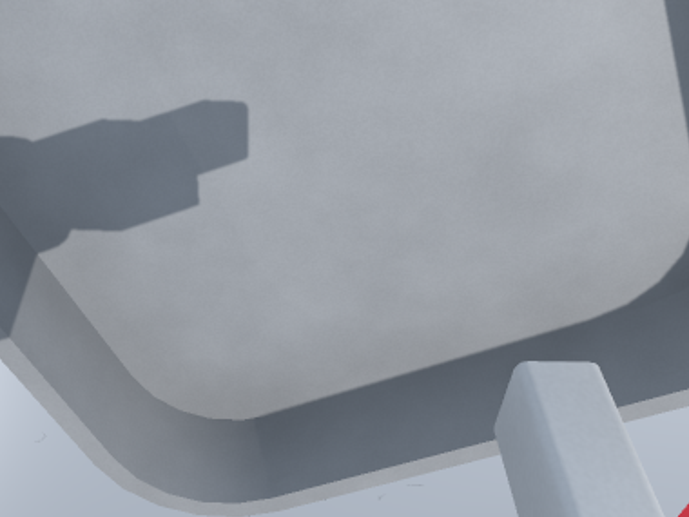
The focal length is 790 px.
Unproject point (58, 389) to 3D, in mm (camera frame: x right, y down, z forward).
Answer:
(-83, 38, 224)

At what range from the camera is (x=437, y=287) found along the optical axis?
251 mm

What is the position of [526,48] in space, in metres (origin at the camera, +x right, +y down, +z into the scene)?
(0.046, -0.053, 0.204)

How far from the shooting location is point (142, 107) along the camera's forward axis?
0.207 meters

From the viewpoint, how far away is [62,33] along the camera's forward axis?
0.633ft

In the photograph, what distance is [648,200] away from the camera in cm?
23.5

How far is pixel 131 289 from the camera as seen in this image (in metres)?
0.245

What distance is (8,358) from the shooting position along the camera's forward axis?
21.3cm

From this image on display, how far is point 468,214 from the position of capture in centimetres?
23.5

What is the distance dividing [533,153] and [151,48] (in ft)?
0.352

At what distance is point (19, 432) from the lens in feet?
0.945
